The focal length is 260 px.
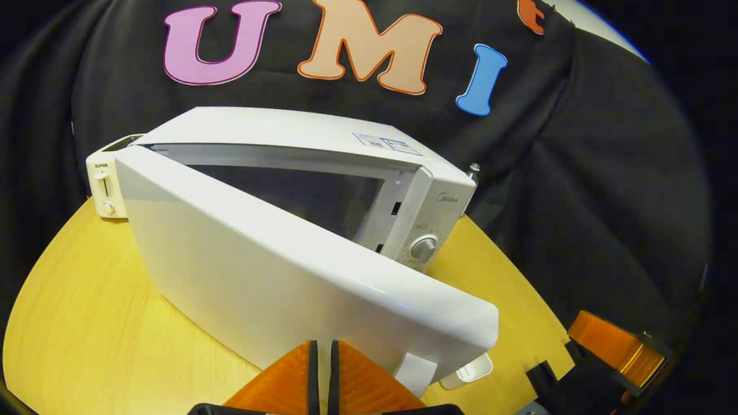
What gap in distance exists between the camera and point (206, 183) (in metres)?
0.148

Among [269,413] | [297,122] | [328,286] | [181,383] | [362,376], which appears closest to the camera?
[269,413]

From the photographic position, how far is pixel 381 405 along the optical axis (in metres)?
0.072

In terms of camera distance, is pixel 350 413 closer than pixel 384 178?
Yes

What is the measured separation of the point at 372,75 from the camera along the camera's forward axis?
0.605 metres

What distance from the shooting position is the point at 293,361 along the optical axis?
0.335 feet

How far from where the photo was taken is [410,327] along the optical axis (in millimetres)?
115

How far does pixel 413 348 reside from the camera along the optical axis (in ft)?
0.399

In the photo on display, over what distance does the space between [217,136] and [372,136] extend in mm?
208

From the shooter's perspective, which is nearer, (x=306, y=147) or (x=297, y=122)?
(x=306, y=147)

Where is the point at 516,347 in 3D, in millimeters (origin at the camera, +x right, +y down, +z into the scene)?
(311, 294, 382)

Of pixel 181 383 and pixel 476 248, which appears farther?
pixel 476 248

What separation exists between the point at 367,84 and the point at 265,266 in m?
0.639

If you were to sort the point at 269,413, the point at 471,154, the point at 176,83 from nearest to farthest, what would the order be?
the point at 269,413
the point at 176,83
the point at 471,154

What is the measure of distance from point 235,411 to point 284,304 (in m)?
0.091

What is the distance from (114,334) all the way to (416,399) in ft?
1.246

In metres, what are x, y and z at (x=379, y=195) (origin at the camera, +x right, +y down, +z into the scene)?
(0.014, -0.018, 0.329)

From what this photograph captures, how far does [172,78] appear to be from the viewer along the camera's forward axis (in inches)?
18.42

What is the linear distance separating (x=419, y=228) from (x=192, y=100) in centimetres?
67.4

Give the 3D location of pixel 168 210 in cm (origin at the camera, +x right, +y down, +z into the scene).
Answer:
(-14.3, -0.2, 14.7)

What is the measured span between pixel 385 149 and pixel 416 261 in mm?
182

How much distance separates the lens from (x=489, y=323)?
0.115 meters

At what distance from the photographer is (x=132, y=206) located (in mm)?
172
